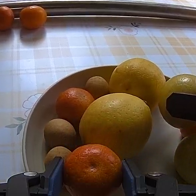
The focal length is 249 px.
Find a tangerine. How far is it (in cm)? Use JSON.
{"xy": [92, 172], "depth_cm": 12.7}
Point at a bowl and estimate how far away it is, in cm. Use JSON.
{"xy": [29, 131], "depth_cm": 20.0}
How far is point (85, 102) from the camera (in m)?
0.220
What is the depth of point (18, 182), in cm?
9.5
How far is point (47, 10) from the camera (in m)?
0.368
